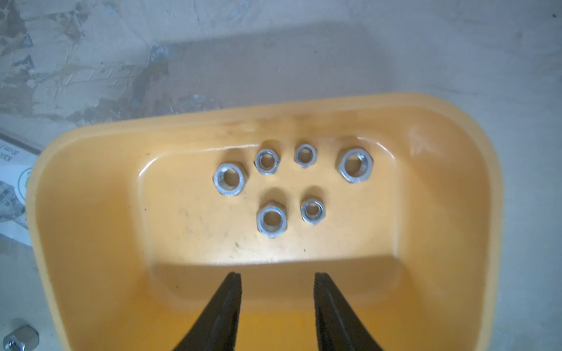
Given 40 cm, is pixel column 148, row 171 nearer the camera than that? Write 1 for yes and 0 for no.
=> 1
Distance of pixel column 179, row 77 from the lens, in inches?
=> Roughly 6.2 in.
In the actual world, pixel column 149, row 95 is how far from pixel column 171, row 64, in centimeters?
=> About 3.0 cm apart.
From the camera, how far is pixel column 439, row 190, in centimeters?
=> 12.2 cm or so.
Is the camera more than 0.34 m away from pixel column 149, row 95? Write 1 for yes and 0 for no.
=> 0
